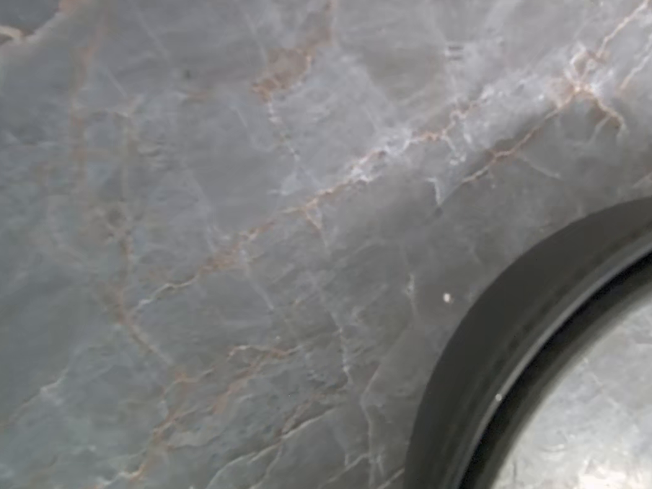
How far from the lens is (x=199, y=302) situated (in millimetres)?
99

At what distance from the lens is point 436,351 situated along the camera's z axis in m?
0.092

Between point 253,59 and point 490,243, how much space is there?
6.5 centimetres

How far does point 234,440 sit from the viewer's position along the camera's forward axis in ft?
0.318

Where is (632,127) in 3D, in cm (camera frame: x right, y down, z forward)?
(7.3, -2.7, 8.8)

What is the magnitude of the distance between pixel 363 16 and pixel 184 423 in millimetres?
93

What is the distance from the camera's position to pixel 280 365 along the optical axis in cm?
9.6

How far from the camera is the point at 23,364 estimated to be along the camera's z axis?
0.338 feet

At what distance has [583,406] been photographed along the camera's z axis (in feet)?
0.285

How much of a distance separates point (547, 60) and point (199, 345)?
0.328 ft

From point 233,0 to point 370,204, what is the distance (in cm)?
5.0

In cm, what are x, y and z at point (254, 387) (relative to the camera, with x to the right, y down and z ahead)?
(-1.5, 3.0, 9.7)

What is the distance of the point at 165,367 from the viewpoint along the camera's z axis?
9.9 centimetres

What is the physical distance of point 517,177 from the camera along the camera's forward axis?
9.1 centimetres

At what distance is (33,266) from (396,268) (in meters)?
0.076

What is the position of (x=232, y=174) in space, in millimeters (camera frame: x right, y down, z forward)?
(-19, -14, 99)

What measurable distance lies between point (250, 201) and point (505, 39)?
6.8 centimetres

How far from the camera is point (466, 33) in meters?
0.094
